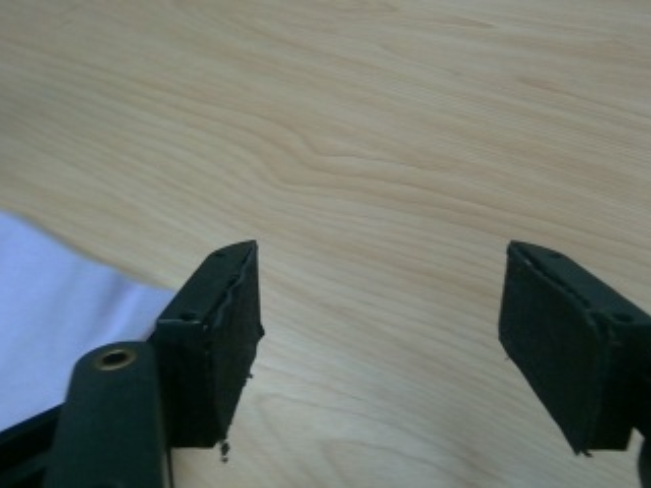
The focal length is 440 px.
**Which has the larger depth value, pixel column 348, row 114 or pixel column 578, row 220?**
Pixel column 348, row 114.

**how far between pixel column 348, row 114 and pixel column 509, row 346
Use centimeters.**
Approximately 17.5 cm.

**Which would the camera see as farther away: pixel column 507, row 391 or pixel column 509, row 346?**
Pixel column 507, row 391.

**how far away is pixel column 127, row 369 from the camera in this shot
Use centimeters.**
Approximately 6.4 cm.

